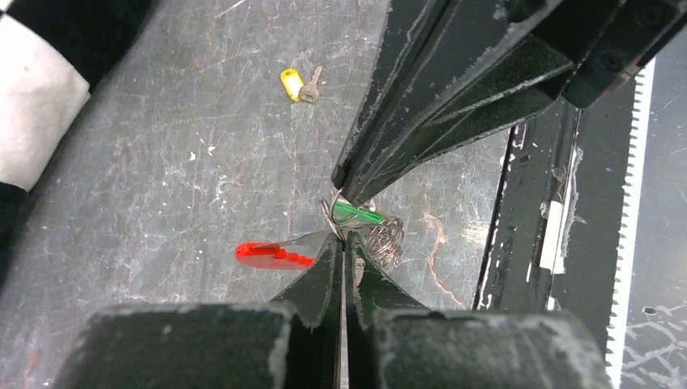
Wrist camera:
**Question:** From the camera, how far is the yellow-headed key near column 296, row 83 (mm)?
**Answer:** I'd say 430 millimetres.

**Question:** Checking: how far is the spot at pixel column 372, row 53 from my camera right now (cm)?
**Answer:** 43.4 centimetres, roughly.

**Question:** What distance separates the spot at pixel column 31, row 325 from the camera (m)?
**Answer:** Roughly 0.385 metres from the viewpoint.

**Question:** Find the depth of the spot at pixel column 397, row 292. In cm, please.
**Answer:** About 8.7 centimetres.

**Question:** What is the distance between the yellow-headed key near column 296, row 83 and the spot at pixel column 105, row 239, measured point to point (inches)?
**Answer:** Best guess: 11.4 inches.

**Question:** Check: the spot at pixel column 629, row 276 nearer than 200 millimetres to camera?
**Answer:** Nope

